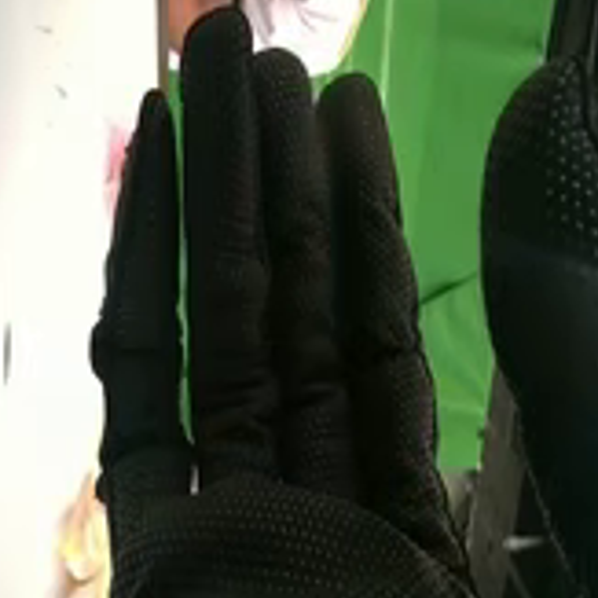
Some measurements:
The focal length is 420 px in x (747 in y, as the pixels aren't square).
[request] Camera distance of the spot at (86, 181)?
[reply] Approximately 26.6 centimetres
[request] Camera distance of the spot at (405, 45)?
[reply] Approximately 142.0 centimetres
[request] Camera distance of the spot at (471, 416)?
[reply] Approximately 170.2 centimetres
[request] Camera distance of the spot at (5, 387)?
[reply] Approximately 18.6 centimetres
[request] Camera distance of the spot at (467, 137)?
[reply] Approximately 151.3 centimetres
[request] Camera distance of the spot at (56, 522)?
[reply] Approximately 23.4 centimetres
